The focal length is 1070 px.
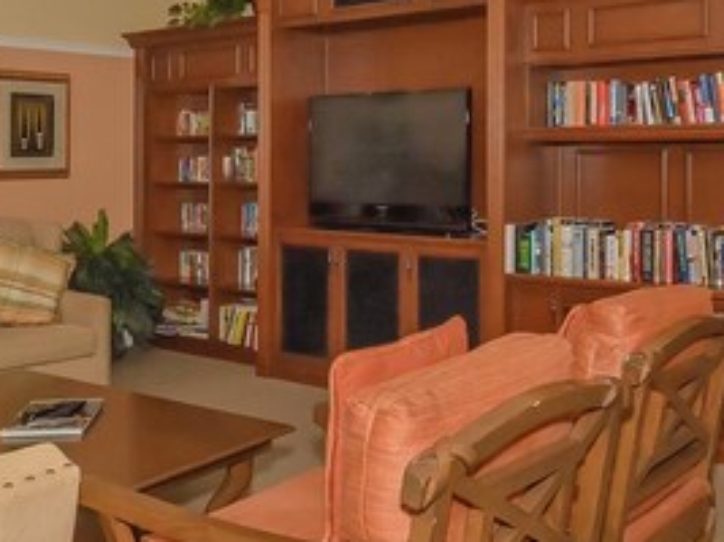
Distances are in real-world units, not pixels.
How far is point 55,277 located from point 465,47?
2.43m

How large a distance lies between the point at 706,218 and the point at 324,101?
7.25 feet

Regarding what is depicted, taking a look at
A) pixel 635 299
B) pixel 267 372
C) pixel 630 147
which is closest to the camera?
pixel 635 299

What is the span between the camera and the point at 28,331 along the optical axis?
16.8 feet

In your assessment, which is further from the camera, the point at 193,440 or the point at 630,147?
the point at 630,147

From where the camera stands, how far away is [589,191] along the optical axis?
5.24m

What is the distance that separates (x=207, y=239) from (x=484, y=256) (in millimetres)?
2351

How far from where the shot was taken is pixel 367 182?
5801mm

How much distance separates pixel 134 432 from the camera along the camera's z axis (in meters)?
3.17

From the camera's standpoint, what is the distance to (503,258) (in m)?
5.09

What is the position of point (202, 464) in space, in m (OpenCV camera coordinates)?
(-0.43, 0.52, 2.86)

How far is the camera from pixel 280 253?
20.0 feet

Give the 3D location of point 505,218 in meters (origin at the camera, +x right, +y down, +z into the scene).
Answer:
(0.67, -0.25, 5.06)

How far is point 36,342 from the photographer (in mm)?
5041

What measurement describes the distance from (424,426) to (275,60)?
4.55 meters

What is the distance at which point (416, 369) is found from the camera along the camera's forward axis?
2083mm

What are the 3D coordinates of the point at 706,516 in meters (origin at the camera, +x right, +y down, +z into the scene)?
(1.01, 0.72, 3.15)

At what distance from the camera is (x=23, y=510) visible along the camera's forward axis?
1396mm

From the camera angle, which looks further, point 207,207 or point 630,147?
point 207,207

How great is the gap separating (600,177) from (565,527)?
132 inches

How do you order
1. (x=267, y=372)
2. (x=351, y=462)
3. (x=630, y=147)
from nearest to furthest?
(x=351, y=462) → (x=630, y=147) → (x=267, y=372)

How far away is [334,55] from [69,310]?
214 centimetres

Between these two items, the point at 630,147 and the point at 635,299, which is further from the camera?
the point at 630,147
